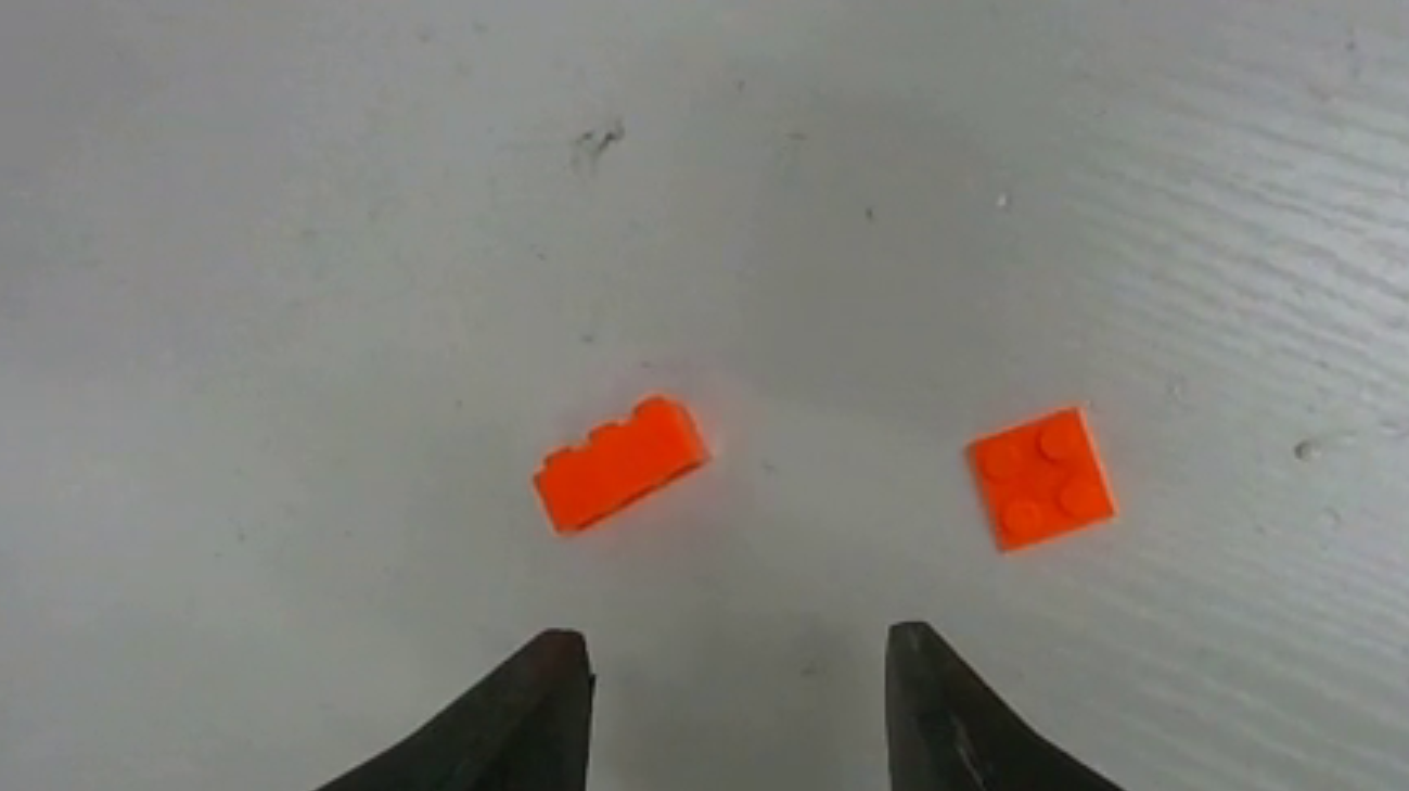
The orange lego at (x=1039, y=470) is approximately 16 mm in width.
